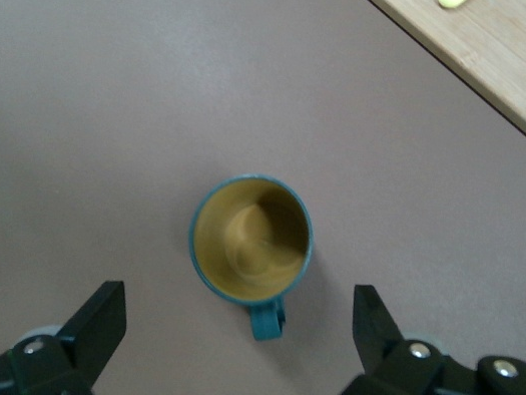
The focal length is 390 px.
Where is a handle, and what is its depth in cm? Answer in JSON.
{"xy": [267, 317], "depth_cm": 24.7}
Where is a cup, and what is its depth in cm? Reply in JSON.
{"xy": [251, 230], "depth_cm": 34.5}
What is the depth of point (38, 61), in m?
0.42
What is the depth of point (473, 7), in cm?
36.4
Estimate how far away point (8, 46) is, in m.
0.43
